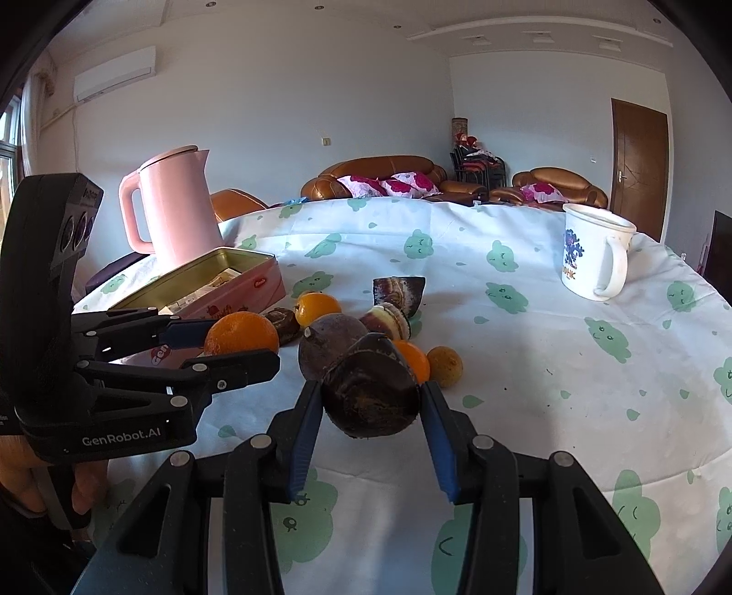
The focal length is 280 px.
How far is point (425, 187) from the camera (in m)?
2.835
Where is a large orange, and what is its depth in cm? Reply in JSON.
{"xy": [240, 331], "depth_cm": 14.5}
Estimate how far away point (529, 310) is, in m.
0.243
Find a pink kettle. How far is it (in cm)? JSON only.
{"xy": [171, 184], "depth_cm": 34.3}
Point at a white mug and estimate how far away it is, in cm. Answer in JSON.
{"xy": [598, 236], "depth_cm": 21.2}
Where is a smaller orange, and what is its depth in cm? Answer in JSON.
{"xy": [311, 306], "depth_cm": 22.7}
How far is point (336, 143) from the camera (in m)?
2.667
